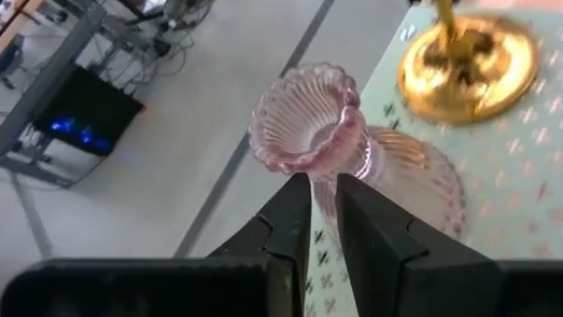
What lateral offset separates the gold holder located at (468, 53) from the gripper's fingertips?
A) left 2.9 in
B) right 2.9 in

B

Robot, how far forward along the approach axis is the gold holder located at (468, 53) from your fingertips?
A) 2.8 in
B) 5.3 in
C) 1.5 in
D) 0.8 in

A

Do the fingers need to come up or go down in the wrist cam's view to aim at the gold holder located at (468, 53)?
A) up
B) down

A

